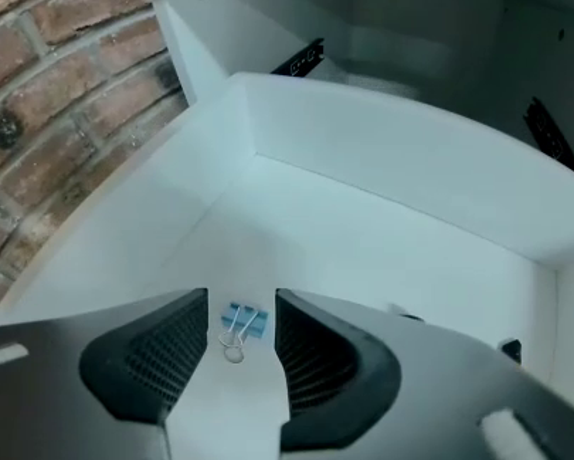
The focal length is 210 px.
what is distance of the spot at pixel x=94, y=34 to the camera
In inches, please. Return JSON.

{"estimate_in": 4.2}

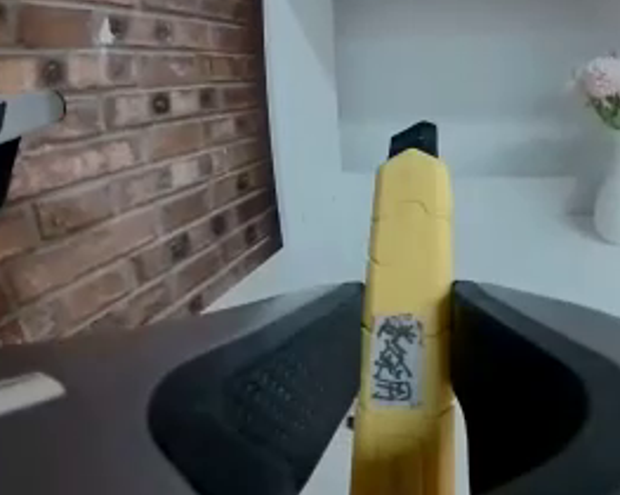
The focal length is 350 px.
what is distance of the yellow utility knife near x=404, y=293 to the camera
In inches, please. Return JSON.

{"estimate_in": 4.4}

